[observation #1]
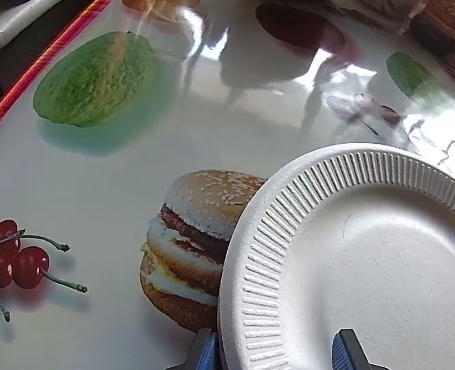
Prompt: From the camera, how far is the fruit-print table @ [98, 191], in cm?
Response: The fruit-print table @ [98, 191] appears at a camera distance of 15.1 cm.

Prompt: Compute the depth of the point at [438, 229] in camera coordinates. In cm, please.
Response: The estimated depth of the point at [438, 229] from the camera is 15.6 cm.

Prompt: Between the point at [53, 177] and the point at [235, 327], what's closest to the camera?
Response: Comparing the point at [53, 177] and the point at [235, 327], the smaller distance from the camera belongs to the point at [235, 327].

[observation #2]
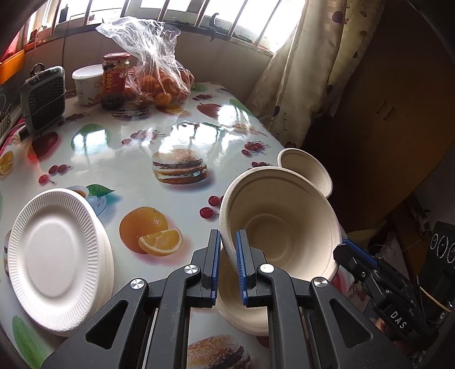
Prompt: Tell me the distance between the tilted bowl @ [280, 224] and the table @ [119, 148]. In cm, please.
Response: The real-world distance between the tilted bowl @ [280, 224] and the table @ [119, 148] is approximately 28.2 cm.

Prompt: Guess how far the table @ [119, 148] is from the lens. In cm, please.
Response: The table @ [119, 148] sits 26.0 cm from the camera.

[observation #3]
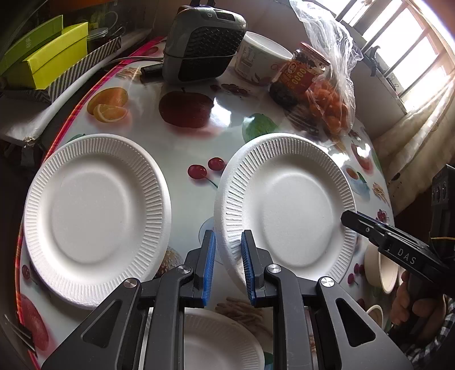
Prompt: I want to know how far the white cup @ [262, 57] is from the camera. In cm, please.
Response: From where the picture was taken, the white cup @ [262, 57] is about 24.5 cm away.

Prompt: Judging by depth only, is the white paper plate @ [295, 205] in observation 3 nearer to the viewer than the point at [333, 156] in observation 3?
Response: Yes.

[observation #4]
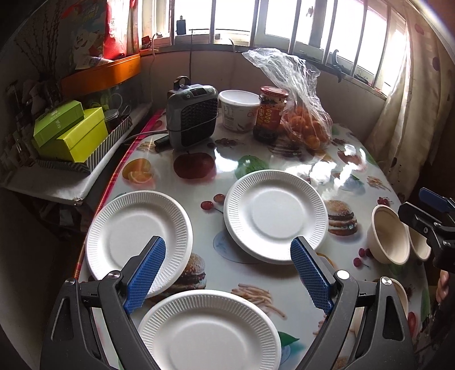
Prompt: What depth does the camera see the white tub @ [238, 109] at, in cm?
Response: Relative to the camera, the white tub @ [238, 109] sits at a depth of 39.0 cm.

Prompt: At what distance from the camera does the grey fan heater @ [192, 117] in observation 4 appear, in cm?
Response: The photo places the grey fan heater @ [192, 117] in observation 4 at a depth of 31.4 cm.

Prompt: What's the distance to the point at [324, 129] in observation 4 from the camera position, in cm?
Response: The camera's distance to the point at [324, 129] in observation 4 comes out to 39.6 cm.

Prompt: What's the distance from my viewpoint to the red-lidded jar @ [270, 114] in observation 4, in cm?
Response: The red-lidded jar @ [270, 114] in observation 4 appears at a camera distance of 35.9 cm.

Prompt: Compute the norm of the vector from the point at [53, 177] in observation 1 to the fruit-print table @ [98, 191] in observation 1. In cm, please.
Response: The segment joining the point at [53, 177] in observation 1 and the fruit-print table @ [98, 191] in observation 1 has a length of 2.6 cm.

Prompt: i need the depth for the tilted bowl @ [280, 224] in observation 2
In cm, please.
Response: The tilted bowl @ [280, 224] in observation 2 has a depth from the camera of 19.1 cm.

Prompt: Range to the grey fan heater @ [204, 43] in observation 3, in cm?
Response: Along the camera's viewing axis, the grey fan heater @ [204, 43] in observation 3 is 16.6 cm out.

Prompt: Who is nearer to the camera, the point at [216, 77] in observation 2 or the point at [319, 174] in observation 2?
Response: Looking at the point at [216, 77] in observation 2 and the point at [319, 174] in observation 2, the camera sits closer to the point at [319, 174] in observation 2.

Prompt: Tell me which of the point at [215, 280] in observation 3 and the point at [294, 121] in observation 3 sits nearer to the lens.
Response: Measured from the camera, the closer of the point at [215, 280] in observation 3 and the point at [294, 121] in observation 3 is the point at [215, 280] in observation 3.

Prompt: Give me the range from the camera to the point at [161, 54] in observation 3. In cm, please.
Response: The point at [161, 54] in observation 3 is at a depth of 25.5 cm.

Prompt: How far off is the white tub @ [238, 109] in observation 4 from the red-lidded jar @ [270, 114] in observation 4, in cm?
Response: The real-world distance between the red-lidded jar @ [270, 114] in observation 4 and the white tub @ [238, 109] in observation 4 is approximately 7.8 cm.

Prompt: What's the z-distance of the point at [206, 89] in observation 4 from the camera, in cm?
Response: The point at [206, 89] in observation 4 lies at roughly 30.4 cm from the camera.

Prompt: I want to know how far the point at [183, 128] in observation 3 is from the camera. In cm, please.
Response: The distance from the camera to the point at [183, 128] in observation 3 is 20.6 cm.

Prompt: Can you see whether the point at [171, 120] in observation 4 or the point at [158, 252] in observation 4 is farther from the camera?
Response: Of the two, the point at [171, 120] in observation 4 and the point at [158, 252] in observation 4, the farther is the point at [171, 120] in observation 4.

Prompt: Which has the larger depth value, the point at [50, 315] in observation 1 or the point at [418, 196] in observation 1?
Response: Of the point at [50, 315] in observation 1 and the point at [418, 196] in observation 1, the more remote from the camera is the point at [418, 196] in observation 1.

